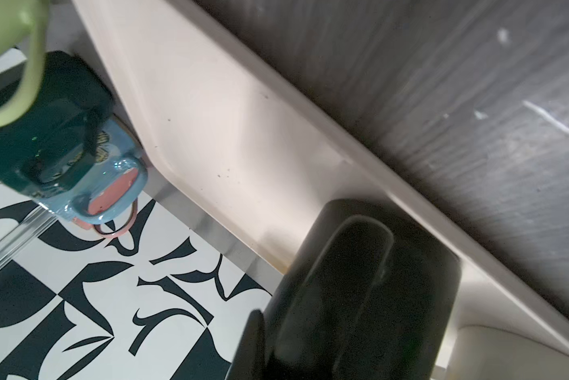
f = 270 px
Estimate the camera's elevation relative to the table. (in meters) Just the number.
0.077
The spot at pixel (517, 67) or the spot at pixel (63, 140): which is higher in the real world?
spot at pixel (63, 140)
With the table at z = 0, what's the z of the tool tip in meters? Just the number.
0.072
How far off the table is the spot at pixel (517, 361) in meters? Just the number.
0.015
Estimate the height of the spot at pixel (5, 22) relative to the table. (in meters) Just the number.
0.033
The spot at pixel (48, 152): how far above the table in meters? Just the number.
0.073
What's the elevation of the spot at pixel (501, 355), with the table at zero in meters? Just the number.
0.015
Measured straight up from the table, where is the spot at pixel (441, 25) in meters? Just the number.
0.000
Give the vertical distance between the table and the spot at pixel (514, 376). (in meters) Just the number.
0.023
